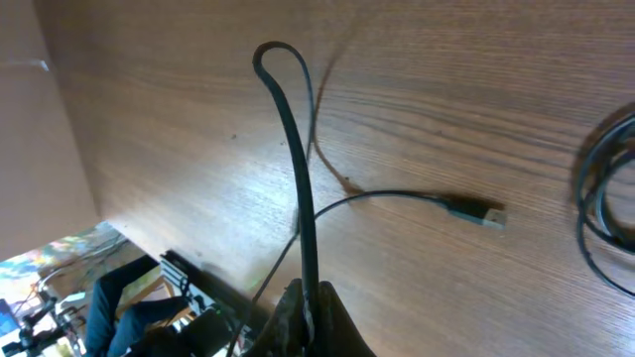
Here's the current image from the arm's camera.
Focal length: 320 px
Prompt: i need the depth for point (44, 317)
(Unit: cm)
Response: It's 180.5 centimeters away.

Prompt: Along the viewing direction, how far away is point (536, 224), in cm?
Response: About 22.2 centimeters.

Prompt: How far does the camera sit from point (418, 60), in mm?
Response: Around 233 millimeters.

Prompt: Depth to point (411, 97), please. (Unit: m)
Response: Somewhere near 0.246 meters.

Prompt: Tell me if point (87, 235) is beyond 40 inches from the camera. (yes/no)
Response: Yes.

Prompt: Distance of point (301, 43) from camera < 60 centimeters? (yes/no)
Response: Yes.

